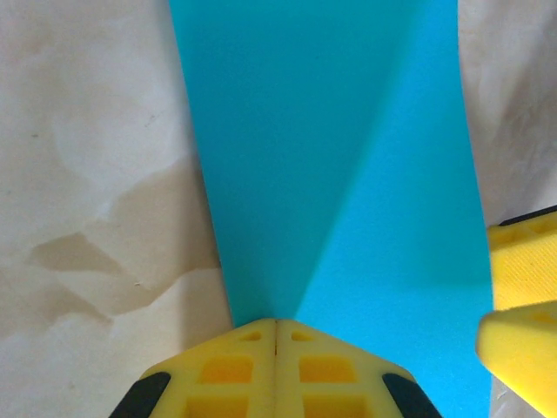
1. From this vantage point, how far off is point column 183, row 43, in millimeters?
69 millimeters.
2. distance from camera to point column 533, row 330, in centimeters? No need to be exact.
8 centimeters.
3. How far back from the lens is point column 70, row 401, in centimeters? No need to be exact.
7 centimeters.
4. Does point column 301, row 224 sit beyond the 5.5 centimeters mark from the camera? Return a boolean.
True
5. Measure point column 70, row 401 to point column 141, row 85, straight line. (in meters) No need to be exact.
0.07 meters.
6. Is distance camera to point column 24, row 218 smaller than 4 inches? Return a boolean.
True
